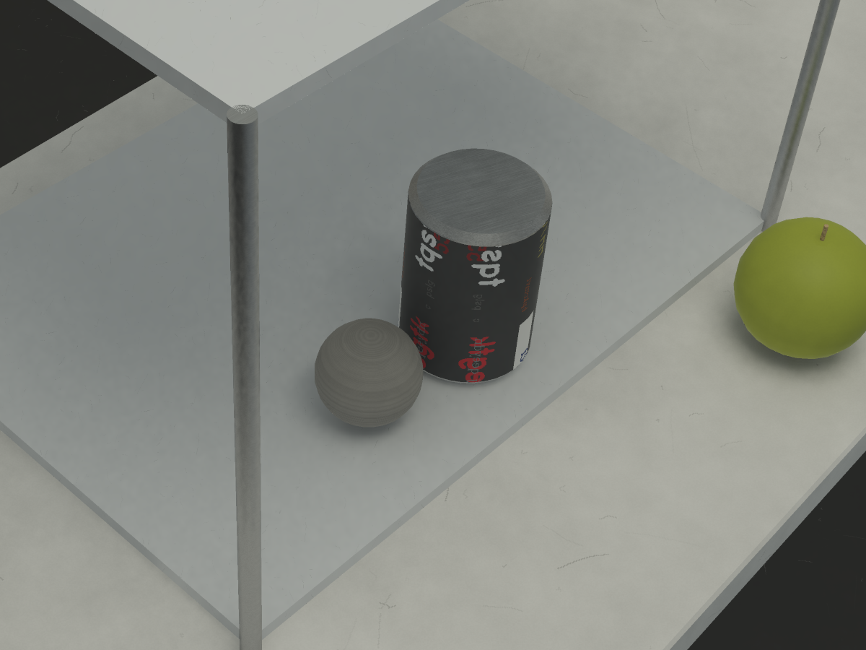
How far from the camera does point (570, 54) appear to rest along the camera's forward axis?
45.14 inches

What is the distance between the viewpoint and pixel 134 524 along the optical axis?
83.6cm

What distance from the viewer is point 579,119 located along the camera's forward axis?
1.084 m

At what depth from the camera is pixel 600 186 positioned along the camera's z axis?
103.9 centimetres

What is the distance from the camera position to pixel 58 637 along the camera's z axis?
0.797m

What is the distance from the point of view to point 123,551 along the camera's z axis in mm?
834

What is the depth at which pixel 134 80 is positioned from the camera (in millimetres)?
2478

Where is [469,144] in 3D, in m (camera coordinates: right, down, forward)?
(0.023, -0.113, 1.059)

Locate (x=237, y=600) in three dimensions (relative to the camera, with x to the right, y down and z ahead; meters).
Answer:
(-0.094, 0.132, 0.808)

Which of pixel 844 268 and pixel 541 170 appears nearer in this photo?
pixel 844 268

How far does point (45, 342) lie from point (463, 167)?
0.248 meters

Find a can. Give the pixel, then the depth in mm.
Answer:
(473, 263), 848 mm

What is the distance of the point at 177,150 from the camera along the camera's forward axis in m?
1.036

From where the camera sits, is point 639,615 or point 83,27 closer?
point 639,615

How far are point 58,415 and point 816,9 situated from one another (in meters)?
0.632

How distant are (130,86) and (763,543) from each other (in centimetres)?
177.5

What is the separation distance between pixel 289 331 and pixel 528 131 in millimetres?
234

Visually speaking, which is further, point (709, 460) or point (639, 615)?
point (709, 460)
